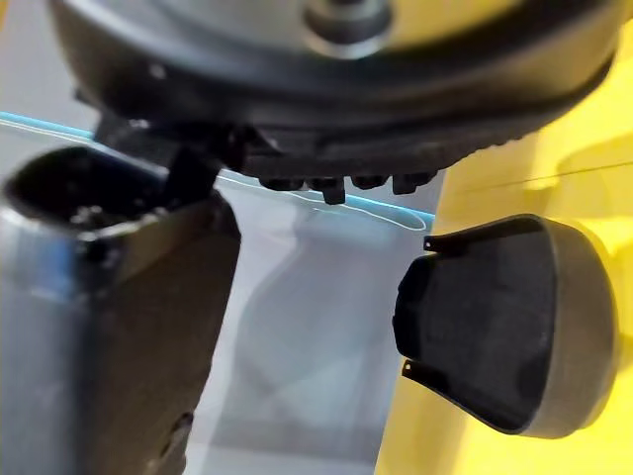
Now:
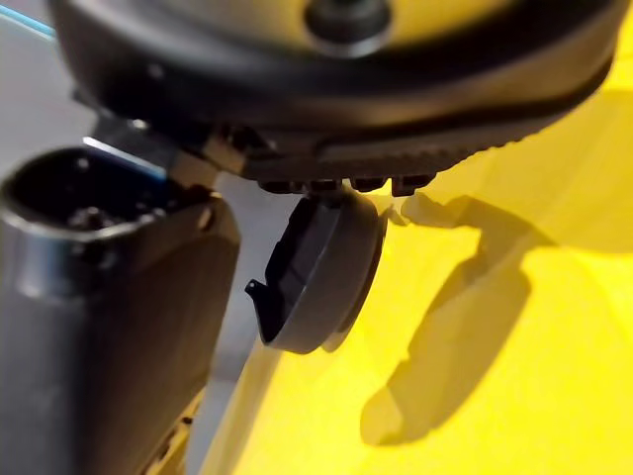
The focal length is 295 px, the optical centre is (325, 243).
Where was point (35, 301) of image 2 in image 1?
moved
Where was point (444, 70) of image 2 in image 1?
on the gripper
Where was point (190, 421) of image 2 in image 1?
on the gripper
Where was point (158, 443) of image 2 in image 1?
on the gripper
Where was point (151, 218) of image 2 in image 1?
on the gripper
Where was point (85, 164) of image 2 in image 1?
on the gripper
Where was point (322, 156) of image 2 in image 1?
on the gripper
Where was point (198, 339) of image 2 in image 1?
on the gripper
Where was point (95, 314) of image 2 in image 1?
on the gripper
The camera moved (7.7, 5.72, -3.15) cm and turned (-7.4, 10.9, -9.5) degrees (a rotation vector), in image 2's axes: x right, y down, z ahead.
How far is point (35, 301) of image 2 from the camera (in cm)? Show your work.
Match in image 1: it moved, so can't triangulate
Depth by eye ≈ 3.9 cm
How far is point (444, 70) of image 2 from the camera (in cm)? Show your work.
Match in image 1: it moves with the camera, so can't triangulate
Depth by eye ≈ 4.3 cm
